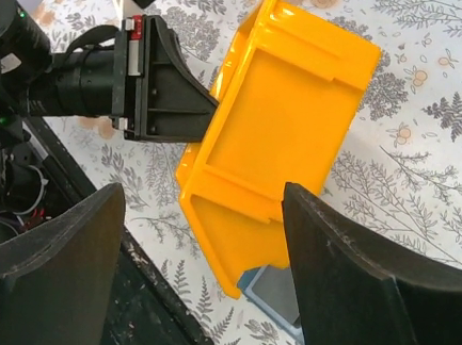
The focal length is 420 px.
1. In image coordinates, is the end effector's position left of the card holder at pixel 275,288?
Yes
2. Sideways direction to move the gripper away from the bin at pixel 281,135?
Left
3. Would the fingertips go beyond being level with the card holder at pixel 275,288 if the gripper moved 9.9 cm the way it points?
Yes
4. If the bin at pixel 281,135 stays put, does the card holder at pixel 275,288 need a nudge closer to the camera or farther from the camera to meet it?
Closer
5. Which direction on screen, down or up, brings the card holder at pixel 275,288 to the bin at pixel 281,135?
Up
